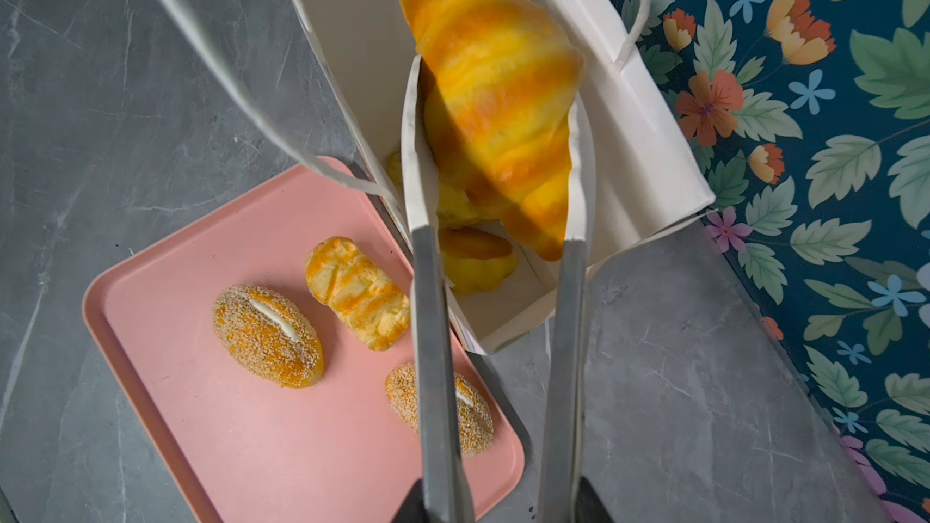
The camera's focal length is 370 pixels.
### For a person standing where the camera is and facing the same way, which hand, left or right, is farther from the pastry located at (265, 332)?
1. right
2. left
1

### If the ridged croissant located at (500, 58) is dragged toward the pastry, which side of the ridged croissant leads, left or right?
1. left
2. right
1

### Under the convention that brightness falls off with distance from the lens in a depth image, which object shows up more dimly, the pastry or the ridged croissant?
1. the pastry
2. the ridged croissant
1

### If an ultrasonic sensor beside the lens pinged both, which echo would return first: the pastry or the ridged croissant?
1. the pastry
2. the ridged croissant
2

